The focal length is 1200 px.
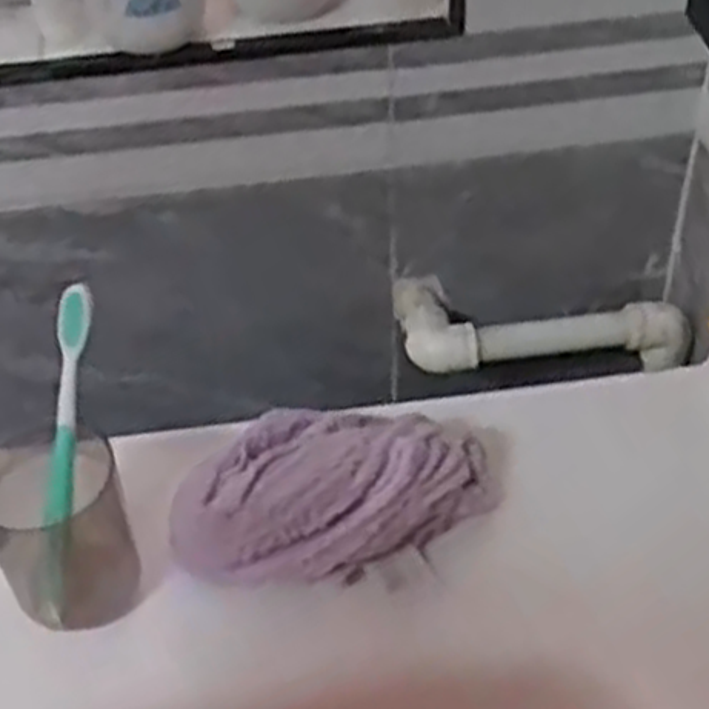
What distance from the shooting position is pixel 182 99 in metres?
0.872

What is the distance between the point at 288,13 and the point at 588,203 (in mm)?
276

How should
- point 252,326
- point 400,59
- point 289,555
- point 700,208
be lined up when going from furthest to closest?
point 252,326, point 700,208, point 400,59, point 289,555

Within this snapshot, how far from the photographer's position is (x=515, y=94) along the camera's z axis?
851 mm

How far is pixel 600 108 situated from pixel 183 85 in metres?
0.304

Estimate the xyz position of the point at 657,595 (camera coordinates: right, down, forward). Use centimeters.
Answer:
(17.2, 13.7, 67.9)

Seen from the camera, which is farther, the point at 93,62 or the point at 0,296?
the point at 0,296

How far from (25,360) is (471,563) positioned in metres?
0.502

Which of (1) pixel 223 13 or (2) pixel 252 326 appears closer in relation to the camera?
(1) pixel 223 13

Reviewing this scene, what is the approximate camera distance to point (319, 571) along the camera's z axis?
672 mm

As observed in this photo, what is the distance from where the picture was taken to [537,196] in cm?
92.1

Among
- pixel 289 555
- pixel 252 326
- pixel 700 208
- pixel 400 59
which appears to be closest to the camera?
pixel 289 555

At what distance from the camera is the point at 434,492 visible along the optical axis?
0.679 m

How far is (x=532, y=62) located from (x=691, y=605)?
0.385m

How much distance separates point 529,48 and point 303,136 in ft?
0.563

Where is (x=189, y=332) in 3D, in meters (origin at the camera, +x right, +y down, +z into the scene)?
(-0.134, -0.018, 0.978)

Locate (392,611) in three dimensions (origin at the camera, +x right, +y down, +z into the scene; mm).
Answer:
(21, 143, 671)

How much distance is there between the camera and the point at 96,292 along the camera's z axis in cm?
93.8

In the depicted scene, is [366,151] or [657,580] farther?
[366,151]

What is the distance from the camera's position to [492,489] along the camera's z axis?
0.719 meters

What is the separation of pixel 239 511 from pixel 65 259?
0.345 m

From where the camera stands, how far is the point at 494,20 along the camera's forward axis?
79.8 cm

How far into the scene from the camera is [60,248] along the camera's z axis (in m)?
0.903
